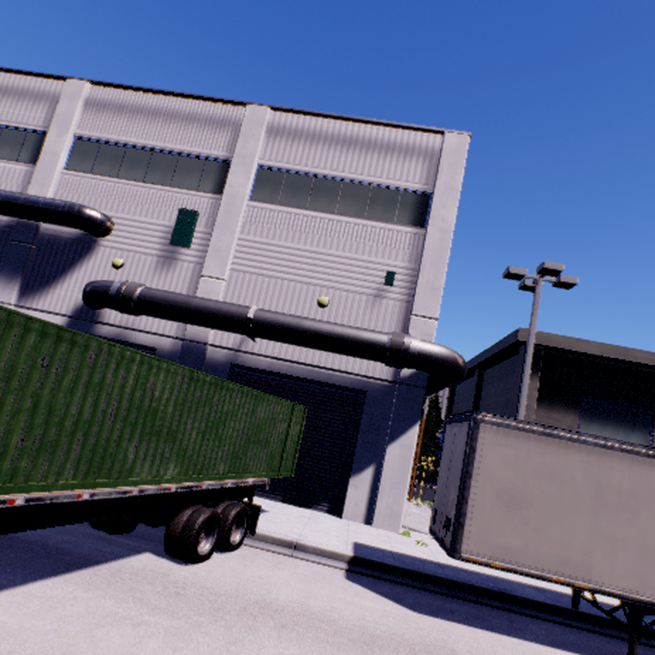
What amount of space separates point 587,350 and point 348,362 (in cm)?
1620

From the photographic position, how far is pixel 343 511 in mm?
15086

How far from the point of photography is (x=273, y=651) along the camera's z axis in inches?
234

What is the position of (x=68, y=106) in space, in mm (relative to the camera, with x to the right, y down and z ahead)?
(-10864, -9207, 19352)

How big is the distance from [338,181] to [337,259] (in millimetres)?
3299

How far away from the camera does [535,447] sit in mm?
8812

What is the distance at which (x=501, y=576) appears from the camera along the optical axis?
38.9ft

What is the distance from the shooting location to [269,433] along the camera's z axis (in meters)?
11.7

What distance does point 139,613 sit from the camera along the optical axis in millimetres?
6176

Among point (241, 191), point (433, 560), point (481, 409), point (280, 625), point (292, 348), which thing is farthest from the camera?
point (481, 409)

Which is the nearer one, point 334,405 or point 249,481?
point 249,481

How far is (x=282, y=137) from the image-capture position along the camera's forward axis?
61.2ft

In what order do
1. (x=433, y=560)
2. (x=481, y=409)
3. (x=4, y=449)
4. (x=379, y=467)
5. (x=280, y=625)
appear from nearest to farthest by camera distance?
(x=4, y=449) → (x=280, y=625) → (x=433, y=560) → (x=379, y=467) → (x=481, y=409)

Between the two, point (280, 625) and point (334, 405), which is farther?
point (334, 405)

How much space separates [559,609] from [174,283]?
51.4 ft

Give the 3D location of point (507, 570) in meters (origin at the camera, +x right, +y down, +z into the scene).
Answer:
(3.37, 4.58, 8.31)

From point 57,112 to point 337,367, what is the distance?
52.3ft

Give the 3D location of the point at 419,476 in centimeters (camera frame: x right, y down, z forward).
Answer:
(790, 1283, 3839)

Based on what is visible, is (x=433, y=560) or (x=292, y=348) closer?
(x=433, y=560)

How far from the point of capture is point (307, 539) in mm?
11274

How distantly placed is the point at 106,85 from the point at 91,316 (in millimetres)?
10048

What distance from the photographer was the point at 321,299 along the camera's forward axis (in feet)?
55.0

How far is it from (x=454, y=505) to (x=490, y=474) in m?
0.95
